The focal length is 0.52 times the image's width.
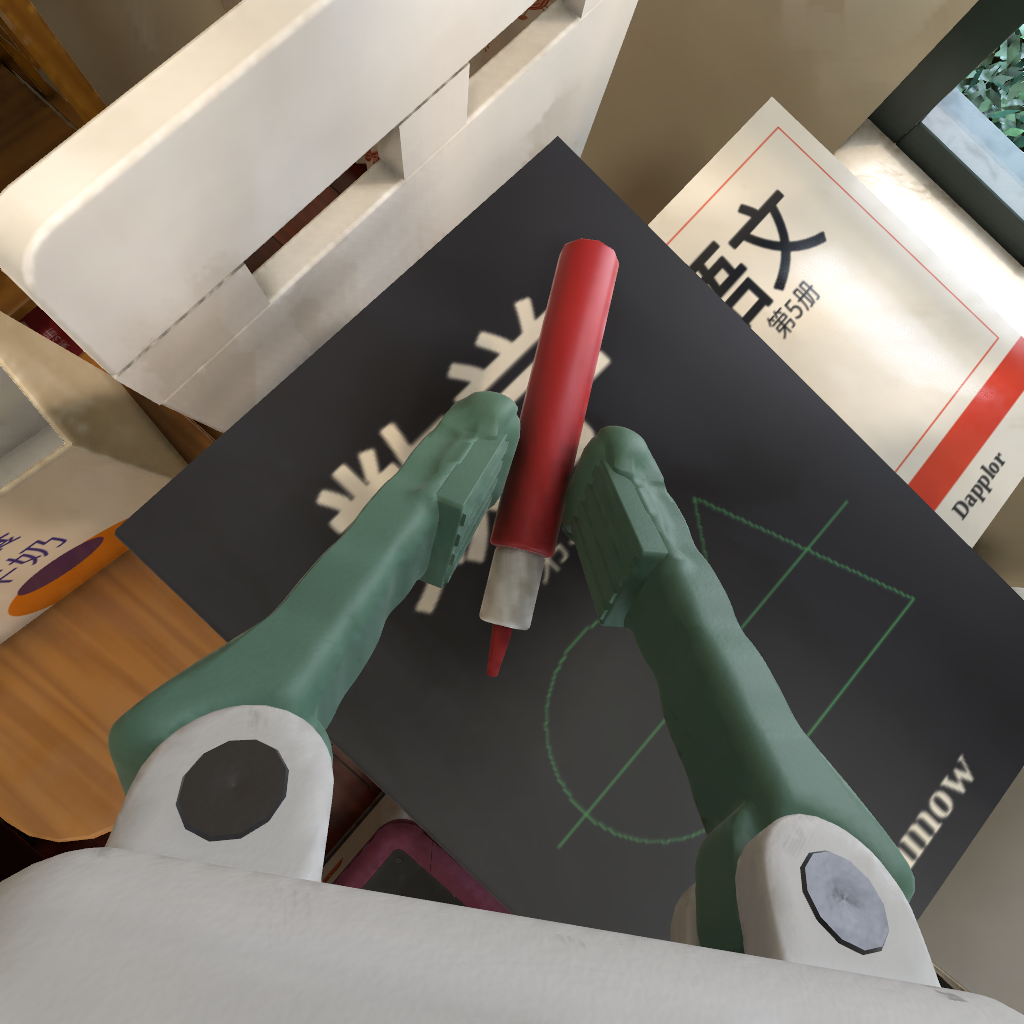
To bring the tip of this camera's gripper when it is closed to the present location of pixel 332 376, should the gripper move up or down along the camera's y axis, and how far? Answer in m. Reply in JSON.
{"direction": "up", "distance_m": 0.030}

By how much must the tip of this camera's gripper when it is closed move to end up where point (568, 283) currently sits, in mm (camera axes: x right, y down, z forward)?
(7, -44, 2)

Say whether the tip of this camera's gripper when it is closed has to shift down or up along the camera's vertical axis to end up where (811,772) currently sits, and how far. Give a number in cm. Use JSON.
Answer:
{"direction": "down", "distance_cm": 4.7}

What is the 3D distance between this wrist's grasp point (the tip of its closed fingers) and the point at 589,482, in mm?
15

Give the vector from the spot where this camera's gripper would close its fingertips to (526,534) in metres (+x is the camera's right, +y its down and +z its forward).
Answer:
(-0.004, 0.017, -0.009)

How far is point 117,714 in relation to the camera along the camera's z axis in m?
0.50

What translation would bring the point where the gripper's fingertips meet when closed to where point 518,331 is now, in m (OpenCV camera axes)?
(-0.005, -0.048, 0.048)

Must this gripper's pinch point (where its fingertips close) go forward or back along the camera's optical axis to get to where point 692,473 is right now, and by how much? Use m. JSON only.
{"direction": "forward", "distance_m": 0.050}

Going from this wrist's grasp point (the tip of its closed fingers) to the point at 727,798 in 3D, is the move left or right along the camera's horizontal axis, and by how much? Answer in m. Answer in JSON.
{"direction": "right", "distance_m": 0.023}

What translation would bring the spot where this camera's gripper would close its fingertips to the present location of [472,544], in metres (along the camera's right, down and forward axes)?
(-0.020, 0.022, 0.039)

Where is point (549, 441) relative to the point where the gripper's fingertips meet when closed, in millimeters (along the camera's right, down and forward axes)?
(2, -4, -5)

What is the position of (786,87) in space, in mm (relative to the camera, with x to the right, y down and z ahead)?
(236, -364, 473)

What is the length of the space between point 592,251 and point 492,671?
0.10 meters

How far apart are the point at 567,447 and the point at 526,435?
0.01 meters

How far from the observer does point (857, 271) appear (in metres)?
0.32

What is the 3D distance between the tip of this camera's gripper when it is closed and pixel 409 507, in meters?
0.05

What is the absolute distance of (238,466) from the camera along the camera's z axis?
167 mm

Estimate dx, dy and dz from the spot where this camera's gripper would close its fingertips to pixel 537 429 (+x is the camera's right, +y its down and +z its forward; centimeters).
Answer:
(-0.1, -0.7, -0.4)

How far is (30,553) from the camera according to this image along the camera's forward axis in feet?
1.32

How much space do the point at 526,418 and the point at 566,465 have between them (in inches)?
0.60
